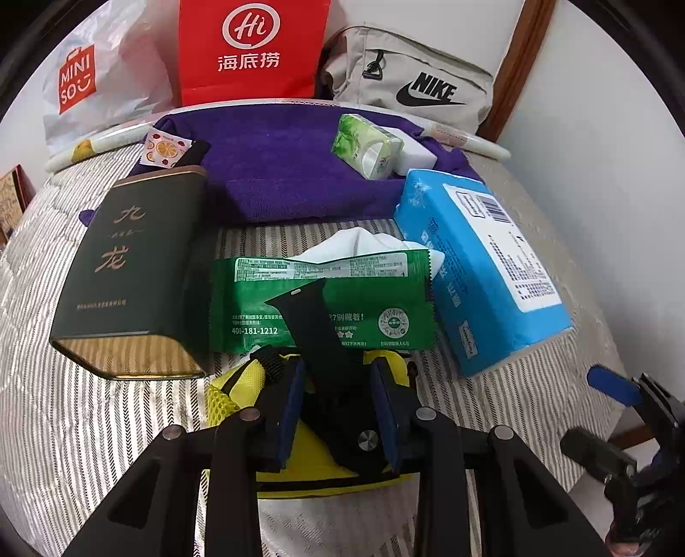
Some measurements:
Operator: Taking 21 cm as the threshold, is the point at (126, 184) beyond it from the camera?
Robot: No
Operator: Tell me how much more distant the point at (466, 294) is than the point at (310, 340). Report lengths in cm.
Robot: 2.6 cm
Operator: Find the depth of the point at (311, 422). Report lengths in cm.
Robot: 10.8 cm
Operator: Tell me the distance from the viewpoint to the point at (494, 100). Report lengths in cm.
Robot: 45.8 cm
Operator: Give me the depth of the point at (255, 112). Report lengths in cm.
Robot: 27.0 cm
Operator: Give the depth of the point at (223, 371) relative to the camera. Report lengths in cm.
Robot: 13.6 cm
